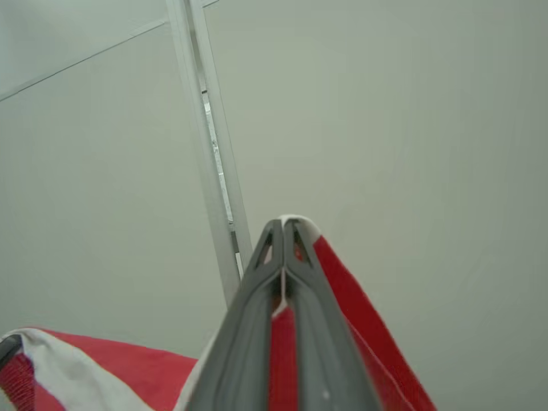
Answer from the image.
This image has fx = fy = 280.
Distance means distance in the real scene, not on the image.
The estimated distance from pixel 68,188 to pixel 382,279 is 73.8 cm.
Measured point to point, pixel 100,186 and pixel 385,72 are 66.3 cm apart.
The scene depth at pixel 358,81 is 54.2 cm.
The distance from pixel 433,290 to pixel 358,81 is 40.9 cm.
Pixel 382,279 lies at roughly 51.4 cm from the camera.
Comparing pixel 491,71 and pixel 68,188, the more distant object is pixel 68,188.
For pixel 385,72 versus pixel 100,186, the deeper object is pixel 100,186.
